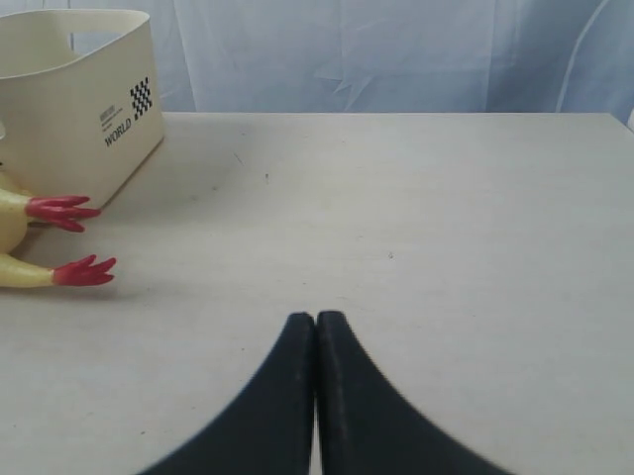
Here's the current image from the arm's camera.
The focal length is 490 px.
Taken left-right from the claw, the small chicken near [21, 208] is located 8 inches to the left.
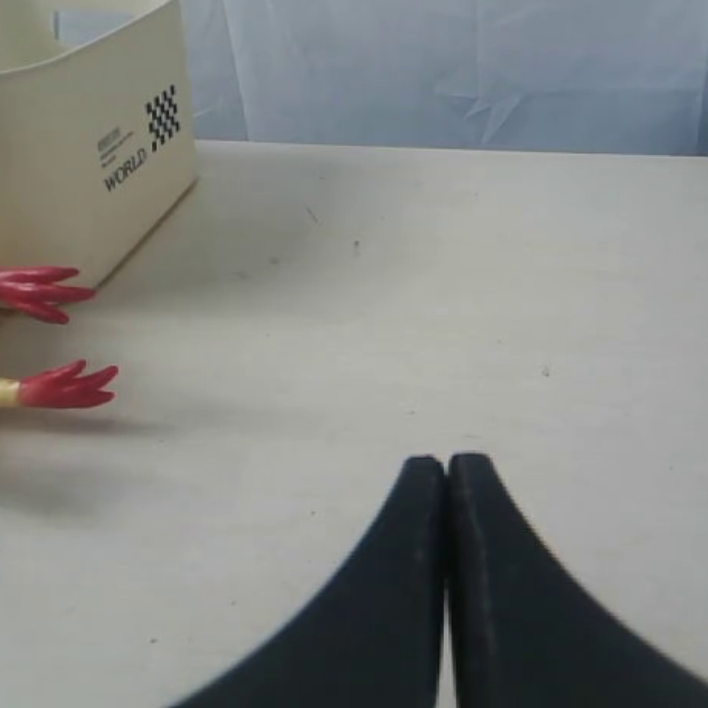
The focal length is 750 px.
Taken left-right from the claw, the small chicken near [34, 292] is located 7 inches to the left.
